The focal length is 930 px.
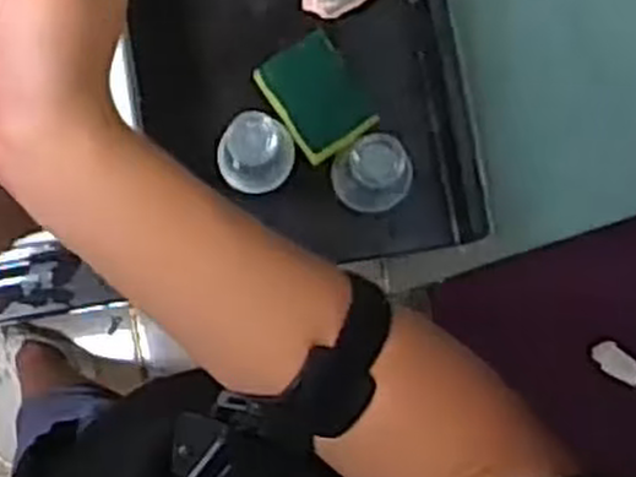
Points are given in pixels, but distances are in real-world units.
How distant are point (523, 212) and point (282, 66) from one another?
0.822 ft

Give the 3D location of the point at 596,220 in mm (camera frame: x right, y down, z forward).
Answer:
(154, -8, 591)

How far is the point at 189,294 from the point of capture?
38.9 cm

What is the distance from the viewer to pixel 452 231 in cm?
87.2

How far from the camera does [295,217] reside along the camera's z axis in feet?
2.941

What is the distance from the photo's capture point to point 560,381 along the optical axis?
175.3cm

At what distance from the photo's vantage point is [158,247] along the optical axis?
0.375 metres

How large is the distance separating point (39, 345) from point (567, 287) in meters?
0.891

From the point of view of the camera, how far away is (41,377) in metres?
1.410

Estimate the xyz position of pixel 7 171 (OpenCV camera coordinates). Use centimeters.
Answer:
(-12.3, -2.7, 35.9)

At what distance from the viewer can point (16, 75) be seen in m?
0.331

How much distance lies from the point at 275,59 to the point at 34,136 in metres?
0.537

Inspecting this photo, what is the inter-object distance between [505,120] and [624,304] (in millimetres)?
962

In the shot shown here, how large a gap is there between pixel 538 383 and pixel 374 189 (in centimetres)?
107.5

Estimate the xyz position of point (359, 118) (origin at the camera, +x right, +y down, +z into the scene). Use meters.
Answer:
(0.031, -0.105, 0.878)

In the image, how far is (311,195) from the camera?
2.913 feet

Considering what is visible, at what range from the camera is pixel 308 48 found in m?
0.860
